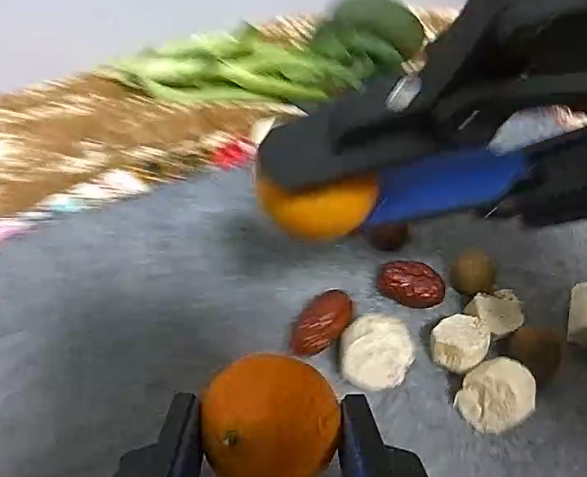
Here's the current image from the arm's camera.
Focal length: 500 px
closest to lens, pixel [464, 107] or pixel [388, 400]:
Pixel [464, 107]
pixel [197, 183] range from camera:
0.232 metres
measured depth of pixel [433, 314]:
0.211 metres
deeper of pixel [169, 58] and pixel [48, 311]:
Pixel [169, 58]
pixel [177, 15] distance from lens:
0.319 metres
